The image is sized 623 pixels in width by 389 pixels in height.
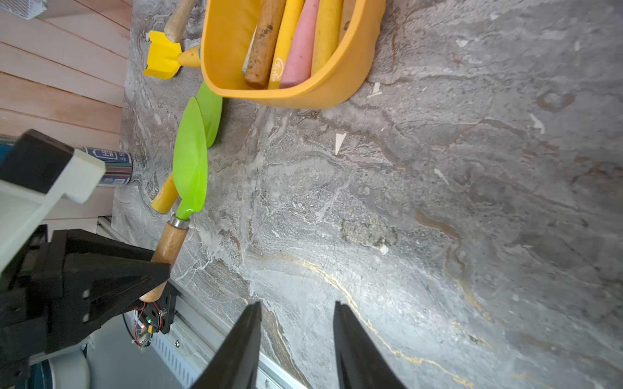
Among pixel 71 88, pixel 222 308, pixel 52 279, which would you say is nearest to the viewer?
pixel 52 279

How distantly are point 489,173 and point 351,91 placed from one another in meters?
0.111

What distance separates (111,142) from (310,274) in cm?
64.6

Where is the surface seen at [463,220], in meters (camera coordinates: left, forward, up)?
(-0.113, 0.148, -0.018)

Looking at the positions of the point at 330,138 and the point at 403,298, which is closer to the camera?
the point at 403,298

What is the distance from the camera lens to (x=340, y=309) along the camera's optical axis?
0.289ft

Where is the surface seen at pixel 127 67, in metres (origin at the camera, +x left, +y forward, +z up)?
(0.387, 0.492, 0.262)

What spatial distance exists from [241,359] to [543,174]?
18.2 cm

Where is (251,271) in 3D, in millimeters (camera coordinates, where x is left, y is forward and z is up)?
(56, 257, -88)

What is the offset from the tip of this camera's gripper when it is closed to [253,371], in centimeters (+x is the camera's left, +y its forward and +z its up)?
(1.8, -1.4, -1.2)

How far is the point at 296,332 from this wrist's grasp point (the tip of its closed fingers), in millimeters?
151

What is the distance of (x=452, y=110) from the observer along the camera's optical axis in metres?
0.154

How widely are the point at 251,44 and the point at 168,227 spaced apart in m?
0.197

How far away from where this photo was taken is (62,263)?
15.2cm

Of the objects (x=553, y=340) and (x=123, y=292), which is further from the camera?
(x=123, y=292)

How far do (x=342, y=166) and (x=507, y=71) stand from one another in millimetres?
122

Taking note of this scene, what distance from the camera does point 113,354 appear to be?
0.484 meters

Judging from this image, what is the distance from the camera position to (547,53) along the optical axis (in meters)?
0.129

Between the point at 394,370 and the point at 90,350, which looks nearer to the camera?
the point at 394,370

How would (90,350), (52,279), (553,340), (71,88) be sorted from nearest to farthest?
(553,340)
(52,279)
(71,88)
(90,350)

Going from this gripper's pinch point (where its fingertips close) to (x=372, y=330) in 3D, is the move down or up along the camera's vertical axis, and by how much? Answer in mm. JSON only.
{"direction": "down", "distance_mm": 56}

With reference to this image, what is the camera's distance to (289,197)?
0.231 metres

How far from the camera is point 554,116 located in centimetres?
12.7

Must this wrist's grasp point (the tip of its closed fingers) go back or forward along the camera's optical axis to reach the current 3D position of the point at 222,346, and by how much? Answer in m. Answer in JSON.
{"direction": "back", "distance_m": 0.025}

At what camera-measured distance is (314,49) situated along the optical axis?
0.177 metres

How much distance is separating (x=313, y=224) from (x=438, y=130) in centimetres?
12.6

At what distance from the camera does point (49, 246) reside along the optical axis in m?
0.158
